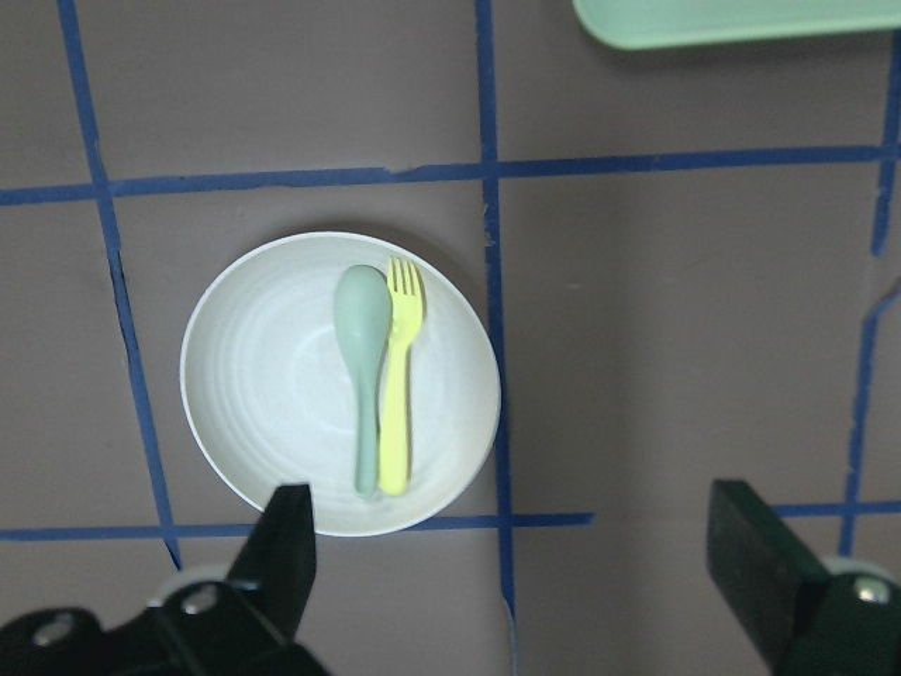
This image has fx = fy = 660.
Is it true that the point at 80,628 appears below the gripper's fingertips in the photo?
yep
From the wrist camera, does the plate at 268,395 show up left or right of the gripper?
left
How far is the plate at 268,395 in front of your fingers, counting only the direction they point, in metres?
0.271 m
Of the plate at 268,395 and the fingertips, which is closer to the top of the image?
the plate at 268,395
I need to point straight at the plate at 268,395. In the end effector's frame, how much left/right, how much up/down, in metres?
left by 0.147 m / down by 0.058 m
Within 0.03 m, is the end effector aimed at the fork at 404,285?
nope
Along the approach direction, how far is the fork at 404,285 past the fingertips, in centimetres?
25.9 cm
